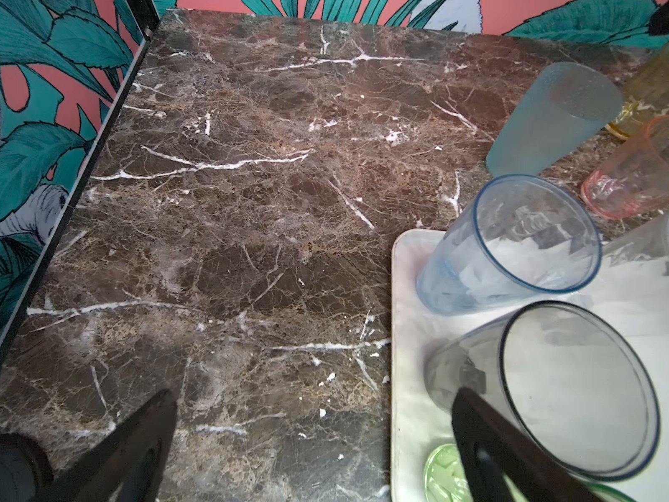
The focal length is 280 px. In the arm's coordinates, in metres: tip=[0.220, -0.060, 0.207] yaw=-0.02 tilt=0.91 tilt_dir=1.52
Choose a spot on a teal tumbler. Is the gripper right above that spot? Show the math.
Teal tumbler: pixel (571, 101)
Where the gripper would land: (299, 392)
Offset right in the image ≈ 0.263 m
Offset up in the image ≈ 0.239 m
Image right, in the arm's axes = (cos(yaw), sin(yaw)) = (cos(-0.02), sin(-0.02)) = (1.000, -0.020)
Image up, in the arm's axes = (-sin(yaw), cos(yaw)) = (0.020, 1.000)
Move = offset right · image right + offset up · image up = 0.263 · (1.000, -0.020) + 0.239 · (0.020, 1.000) = (0.268, 0.234) m
Goal = tip + move = (0.220, -0.060) + (0.268, 0.234) = (0.488, 0.174) m
Distance to move = √(0.268² + 0.234²) = 0.356 m
Lined up (within 0.02 m)? 0.356 ≥ 0.02, so no
